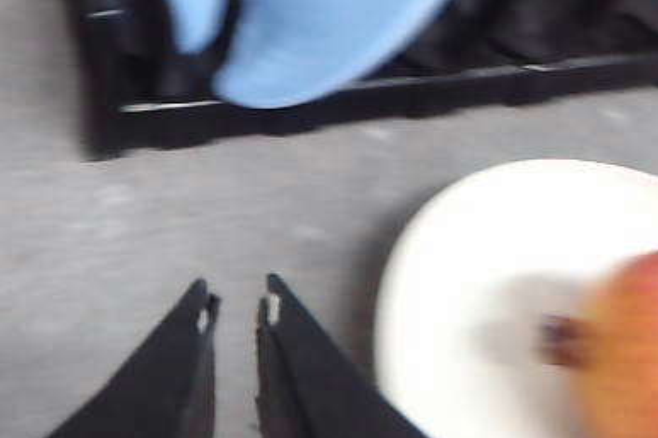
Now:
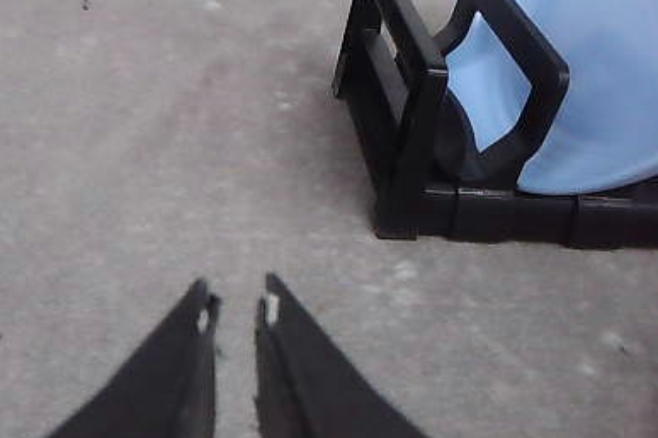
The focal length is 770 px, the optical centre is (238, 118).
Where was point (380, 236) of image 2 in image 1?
[88, 160]
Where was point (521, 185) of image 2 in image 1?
[217, 97]
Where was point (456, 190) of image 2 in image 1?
[156, 106]
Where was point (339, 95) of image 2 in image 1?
out of view
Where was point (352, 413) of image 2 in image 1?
on the gripper
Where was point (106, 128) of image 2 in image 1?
out of view
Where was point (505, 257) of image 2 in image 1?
[213, 159]
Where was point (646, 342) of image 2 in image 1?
[333, 230]
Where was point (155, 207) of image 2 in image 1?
out of view
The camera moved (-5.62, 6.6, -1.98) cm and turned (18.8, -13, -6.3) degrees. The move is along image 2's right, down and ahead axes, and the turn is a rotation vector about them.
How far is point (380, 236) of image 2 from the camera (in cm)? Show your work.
Same point in image 1: (88, 160)
Lens distortion: small
Without the rotation = (88, 160) rotated by (-18.8, 13, 6.3) degrees = (243, 417)
Disparity in y = 417 - 236 = 181 px
Pixels from centre = 417 - 118 = 299 px
Depth = (focal length × move down - pixels from centre × move ahead) / disparity = (770 × 6.6 - 299 × (-1.98)) / 181 = (5082 - (-592.02)) / 181 = 5674.02 / 181 = 31.3 cm
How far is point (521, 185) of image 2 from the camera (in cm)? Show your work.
Same point in image 1: (217, 97)
Lens distortion: small
Without the rotation = (217, 97) rotated by (-18.8, 13, 6.3) degrees = (386, 368)
Disparity in y = 368 - 185 = 183 px
Pixels from centre = 368 - 118 = 250 px
Depth = (focal length × move down - pixels from centre × move ahead) / disparity = (770 × 6.6 - 250 × (-1.98)) / 183 = (5082 - (-495)) / 183 = 5577 / 183 = 30.5 cm
